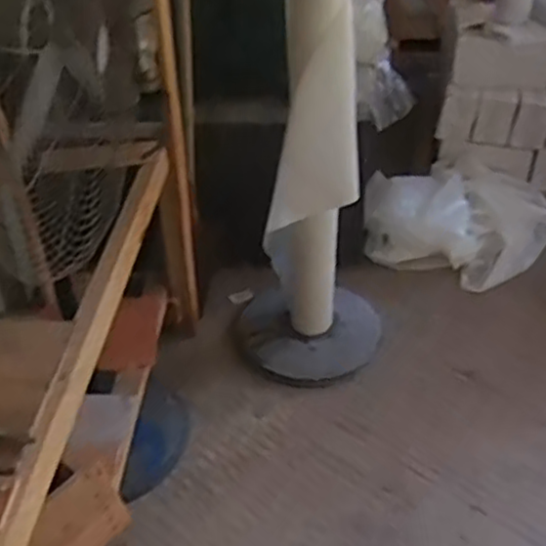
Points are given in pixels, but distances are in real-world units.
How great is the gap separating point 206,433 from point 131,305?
1.295 feet

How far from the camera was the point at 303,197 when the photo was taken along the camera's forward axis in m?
1.816

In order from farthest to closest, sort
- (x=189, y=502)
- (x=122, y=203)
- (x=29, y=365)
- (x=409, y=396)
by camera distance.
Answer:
1. (x=409, y=396)
2. (x=189, y=502)
3. (x=122, y=203)
4. (x=29, y=365)

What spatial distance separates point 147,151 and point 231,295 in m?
0.864

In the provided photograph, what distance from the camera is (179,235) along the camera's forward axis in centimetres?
210.8

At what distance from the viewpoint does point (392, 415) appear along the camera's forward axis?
1.976m

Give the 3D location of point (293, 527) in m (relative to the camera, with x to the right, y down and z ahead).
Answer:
(0.048, 0.590, 1.717)

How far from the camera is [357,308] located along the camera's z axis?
231.3 cm

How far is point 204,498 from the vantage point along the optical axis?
1.792m

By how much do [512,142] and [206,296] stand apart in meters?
1.328

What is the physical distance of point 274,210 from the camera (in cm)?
190.5

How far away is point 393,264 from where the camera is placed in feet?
8.322

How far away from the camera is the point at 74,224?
4.512ft

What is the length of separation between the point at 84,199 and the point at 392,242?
54.80 inches

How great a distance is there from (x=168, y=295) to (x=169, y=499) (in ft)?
2.002

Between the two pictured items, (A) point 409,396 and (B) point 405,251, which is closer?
(A) point 409,396

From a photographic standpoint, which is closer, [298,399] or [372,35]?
[298,399]

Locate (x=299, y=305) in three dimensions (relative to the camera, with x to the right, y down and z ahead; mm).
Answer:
(77, 94, 2178)

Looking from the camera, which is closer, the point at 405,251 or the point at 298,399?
the point at 298,399

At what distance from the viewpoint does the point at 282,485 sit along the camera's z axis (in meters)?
1.825

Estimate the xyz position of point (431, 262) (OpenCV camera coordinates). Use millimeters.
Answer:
(541, -37, 2532)

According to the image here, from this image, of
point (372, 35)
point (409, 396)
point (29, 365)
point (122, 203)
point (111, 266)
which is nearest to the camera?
point (29, 365)

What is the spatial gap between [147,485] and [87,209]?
2.422ft
